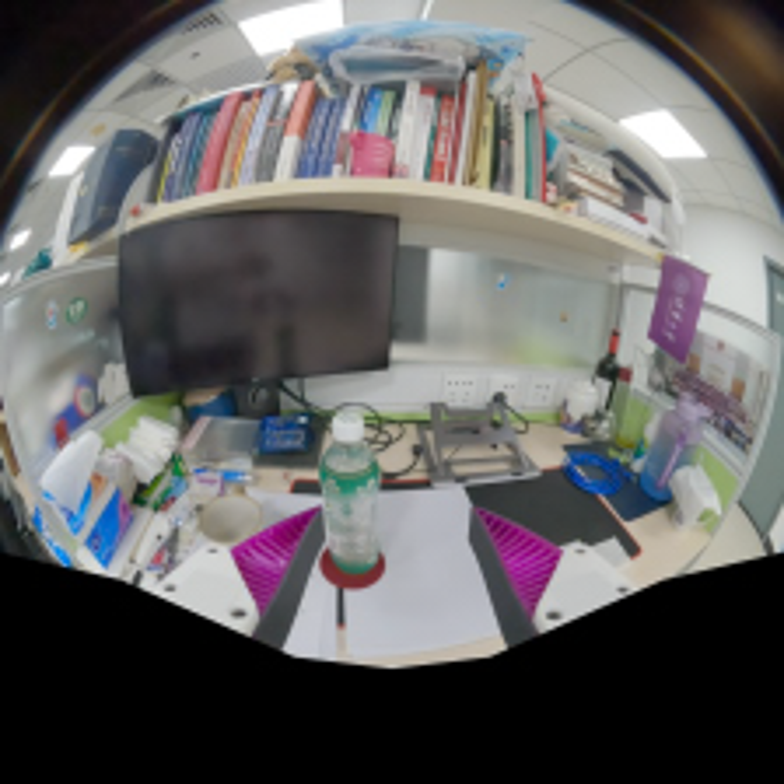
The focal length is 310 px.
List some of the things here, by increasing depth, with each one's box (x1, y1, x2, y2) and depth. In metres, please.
1. clear plastic bottle: [318, 410, 382, 574]; 0.273 m
2. white paper sheet: [346, 490, 500, 658]; 0.323 m
3. red round coaster: [318, 550, 385, 588]; 0.335 m
4. book: [472, 98, 494, 189]; 0.387 m
5. black monitor: [119, 210, 399, 396]; 0.464 m
6. black desk mat: [466, 469, 640, 556]; 0.470 m
7. blue cable coil: [564, 452, 626, 497]; 0.497 m
8. dark wine bottle: [592, 329, 620, 410]; 0.692 m

